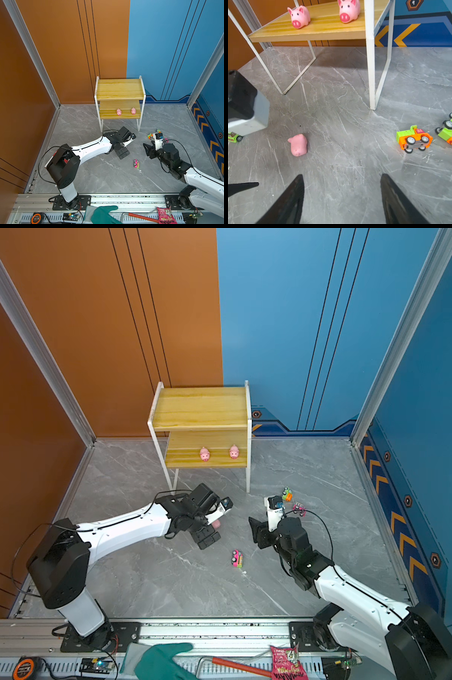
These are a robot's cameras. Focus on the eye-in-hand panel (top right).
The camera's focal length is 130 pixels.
- The orange truck located at (414, 139) within 8cm of the fingers' ends? True or false?
- False.
- Quick check: fingertips to the small green truck located at (233, 137), along the approach axis, how far?
- About 18cm.
